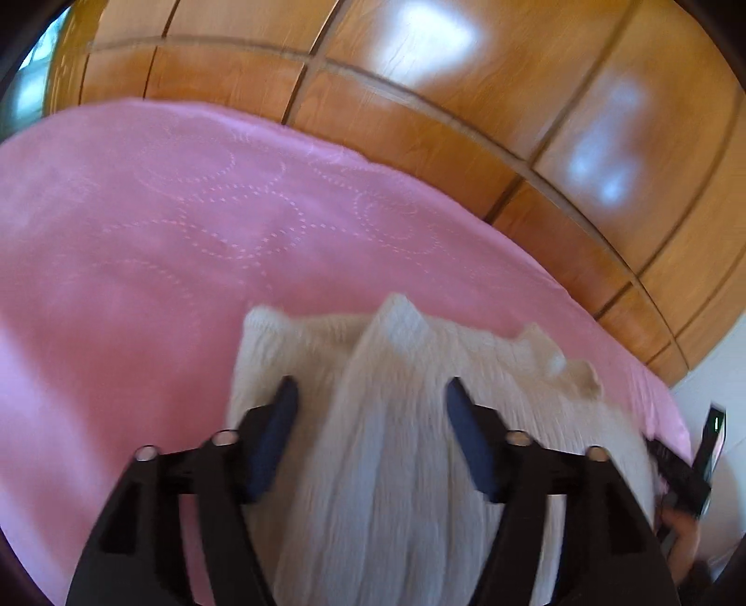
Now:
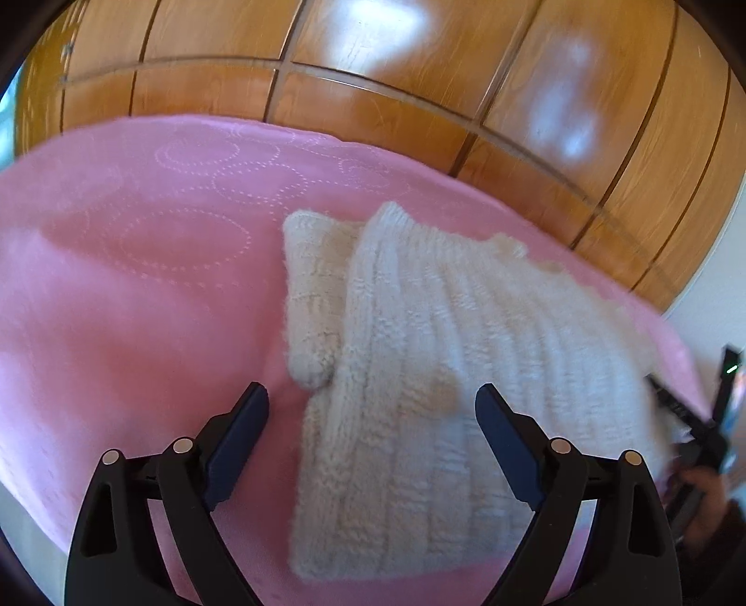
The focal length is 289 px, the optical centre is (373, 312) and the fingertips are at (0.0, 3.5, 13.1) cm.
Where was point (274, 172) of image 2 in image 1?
[267, 205]
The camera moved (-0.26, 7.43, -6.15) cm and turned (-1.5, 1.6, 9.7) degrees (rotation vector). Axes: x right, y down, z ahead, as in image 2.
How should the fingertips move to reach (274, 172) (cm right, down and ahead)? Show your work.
Same point in image 1: (267, 205)
Lens distortion: too large to triangulate
Depth ≈ 27.7 cm
Right of the camera ≈ -10.8 cm
Down from the camera ≈ -15.4 cm
From the fingertips = (right, down, depth) - fingertips = (-10.8, -15.4, 27.7) - (0.0, 3.5, 13.1) = (-10.8, -18.9, 14.6) cm
Between the fingers? no
